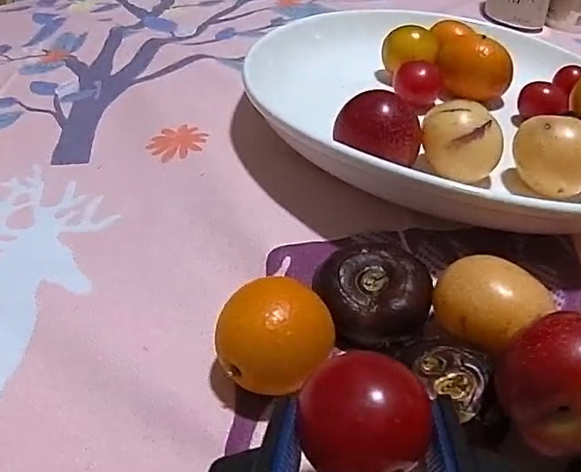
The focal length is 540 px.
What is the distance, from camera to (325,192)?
246 mm

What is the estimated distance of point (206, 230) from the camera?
0.750 ft

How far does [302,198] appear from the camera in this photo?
244 millimetres

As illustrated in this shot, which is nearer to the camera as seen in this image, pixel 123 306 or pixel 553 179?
pixel 123 306

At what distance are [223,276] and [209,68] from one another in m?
0.196

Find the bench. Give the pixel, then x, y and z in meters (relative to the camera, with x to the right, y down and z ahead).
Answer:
(17, 405), at (-0.092, 0.053, 0.157)

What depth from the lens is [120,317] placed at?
0.624 feet

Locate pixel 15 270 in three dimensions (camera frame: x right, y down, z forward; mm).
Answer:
(-116, 12, 205)

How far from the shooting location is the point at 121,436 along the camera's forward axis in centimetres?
15.3

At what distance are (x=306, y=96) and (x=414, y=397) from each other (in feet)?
0.745

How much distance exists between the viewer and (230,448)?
0.151m

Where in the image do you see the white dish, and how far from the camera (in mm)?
(298, 72), 314 mm

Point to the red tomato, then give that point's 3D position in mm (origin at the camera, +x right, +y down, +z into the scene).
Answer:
[364,418], at (14, 36, 101)

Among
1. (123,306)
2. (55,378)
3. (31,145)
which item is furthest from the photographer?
(31,145)

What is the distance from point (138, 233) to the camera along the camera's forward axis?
228 mm

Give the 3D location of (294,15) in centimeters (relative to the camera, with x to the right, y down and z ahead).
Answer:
(-0.1, -20.0, 46.2)

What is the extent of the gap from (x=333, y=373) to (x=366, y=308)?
68mm

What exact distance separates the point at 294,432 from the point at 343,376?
0.015 m

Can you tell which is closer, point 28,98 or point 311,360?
point 311,360

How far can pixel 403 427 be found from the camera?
0.099 metres
